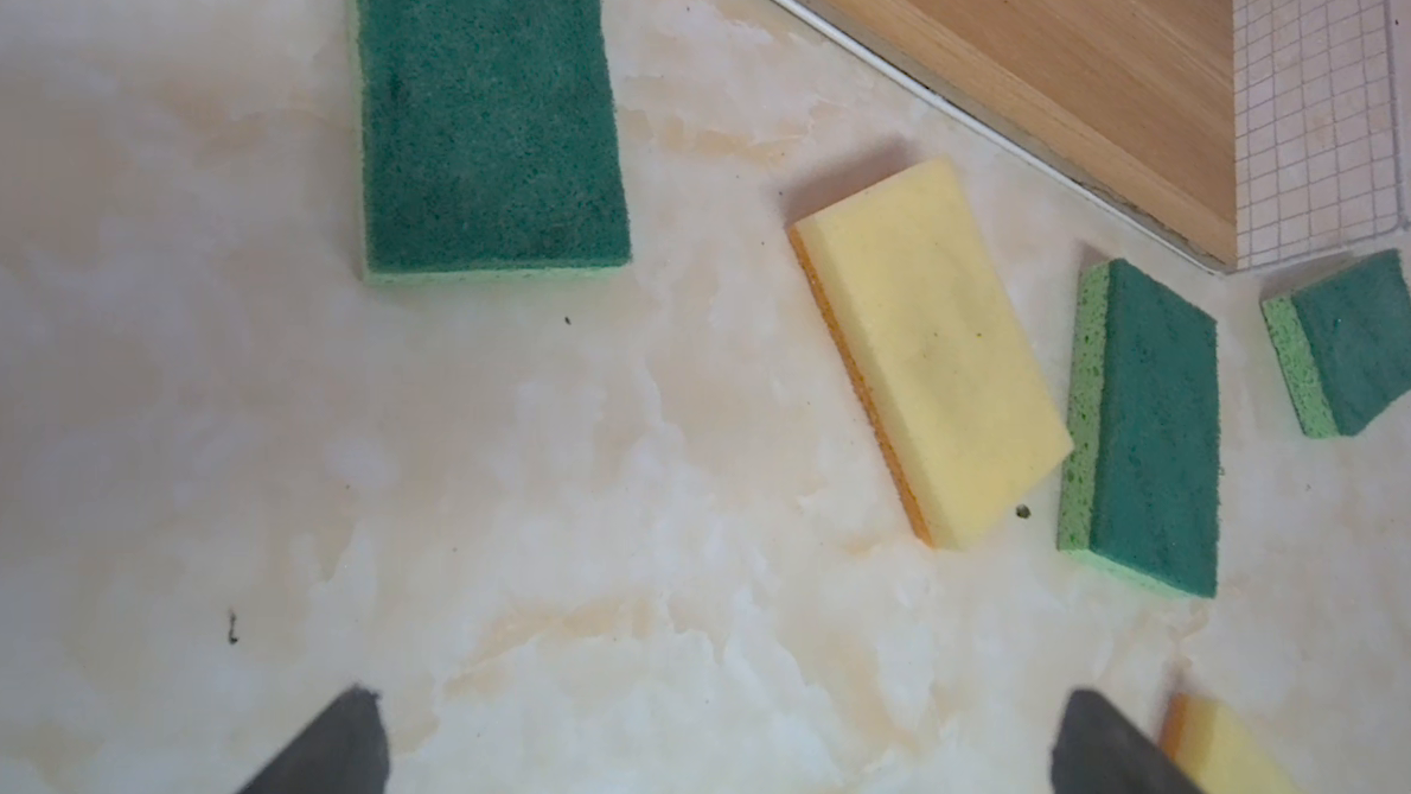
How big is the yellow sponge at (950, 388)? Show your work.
Actual size ~ 11.4 cm
Opposite edges: (865, 190), (1004, 511)
Size in pixels = sqrt((1004 - 865)**2 + (511 - 190)**2) = 350 px
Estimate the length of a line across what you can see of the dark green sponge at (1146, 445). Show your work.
Actual size ~ 11.6 cm
Opposite edges: (1135, 578), (1160, 285)
Size in pixels = sqrt((1160 - 1135)**2 + (578 - 285)**2) = 294 px
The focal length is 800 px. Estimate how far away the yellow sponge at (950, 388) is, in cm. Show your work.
Distance = focal length * actual size / size in pixels = 800 * 11.4 / 350 = 26.1 cm
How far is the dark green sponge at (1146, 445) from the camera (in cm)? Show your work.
Distance = focal length * actual size / size in pixels = 800 * 11.6 / 294 = 31.6 cm
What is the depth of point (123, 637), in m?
0.17
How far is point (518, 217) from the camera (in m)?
0.21
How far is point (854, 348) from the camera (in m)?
0.27
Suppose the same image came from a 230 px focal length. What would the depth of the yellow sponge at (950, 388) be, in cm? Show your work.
Distance = focal length * actual size / size in pixels = 230 * 11.4 / 350 = 7.5 cm
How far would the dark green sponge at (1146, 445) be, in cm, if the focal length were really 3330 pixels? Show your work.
Distance = focal length * actual size / size in pixels = 3330 * 11.6 / 294 = 131.4 cm
